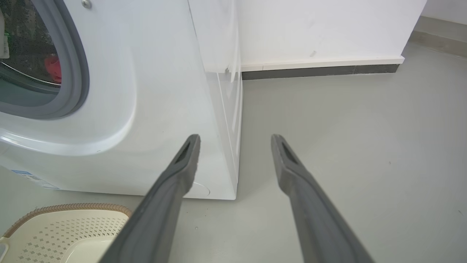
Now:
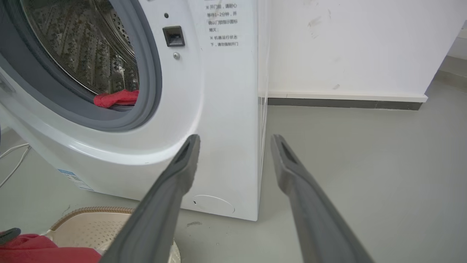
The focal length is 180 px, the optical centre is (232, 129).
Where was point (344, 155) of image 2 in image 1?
[322, 123]
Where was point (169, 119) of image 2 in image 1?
[108, 94]
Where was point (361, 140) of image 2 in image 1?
[340, 107]
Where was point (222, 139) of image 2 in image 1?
[172, 112]
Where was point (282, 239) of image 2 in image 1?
[263, 215]
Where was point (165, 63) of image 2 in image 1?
[78, 17]
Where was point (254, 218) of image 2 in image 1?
[232, 197]
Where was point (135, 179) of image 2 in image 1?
[94, 171]
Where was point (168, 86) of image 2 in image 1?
[92, 50]
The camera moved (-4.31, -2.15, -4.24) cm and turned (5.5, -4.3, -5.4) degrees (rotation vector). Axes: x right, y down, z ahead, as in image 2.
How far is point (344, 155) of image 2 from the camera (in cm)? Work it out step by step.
In image 1: (322, 123)
Lens distortion: small
Corrected for the turn = (322, 123) rotated by (-5.5, 4.3, 5.4) degrees = (339, 150)
Disparity in x = 339 - 344 = -5 px, too small to triangulate
Depth by eye ≈ 63.7 cm
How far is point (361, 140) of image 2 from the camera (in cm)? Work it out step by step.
In image 1: (340, 107)
Lens distortion: small
Corrected for the turn = (340, 107) rotated by (-5.5, 4.3, 5.4) degrees = (360, 135)
Disparity in y = 135 - 140 = -5 px, too small to triangulate
Depth by eye ≈ 67.7 cm
